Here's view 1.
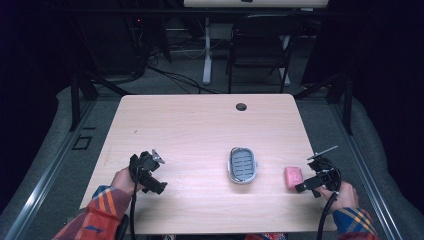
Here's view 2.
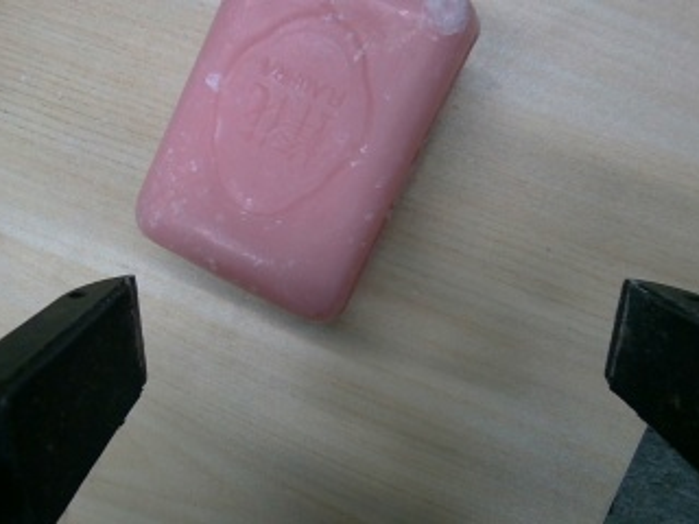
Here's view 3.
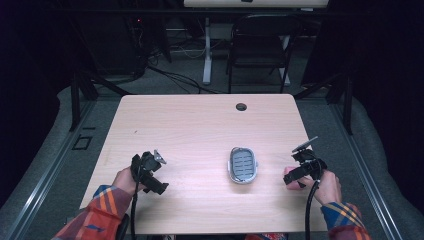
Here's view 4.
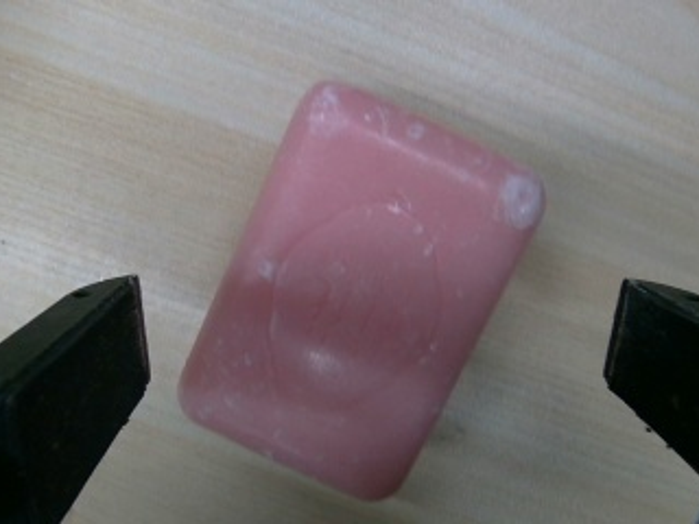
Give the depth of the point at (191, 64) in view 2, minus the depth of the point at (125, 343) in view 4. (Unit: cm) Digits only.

5.2

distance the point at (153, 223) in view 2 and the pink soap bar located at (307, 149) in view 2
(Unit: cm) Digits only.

3.8

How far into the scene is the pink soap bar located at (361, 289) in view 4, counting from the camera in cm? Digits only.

9.3

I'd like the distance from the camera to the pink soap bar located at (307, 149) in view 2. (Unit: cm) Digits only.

9.9

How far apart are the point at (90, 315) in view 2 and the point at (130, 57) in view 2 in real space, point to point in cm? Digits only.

9.3

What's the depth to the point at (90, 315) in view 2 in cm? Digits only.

7.2

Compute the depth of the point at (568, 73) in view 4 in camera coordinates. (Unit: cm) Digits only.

11.7

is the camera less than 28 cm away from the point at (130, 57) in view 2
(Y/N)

Y

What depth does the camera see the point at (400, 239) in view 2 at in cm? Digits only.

12.9

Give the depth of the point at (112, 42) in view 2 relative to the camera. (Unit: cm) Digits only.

13.3

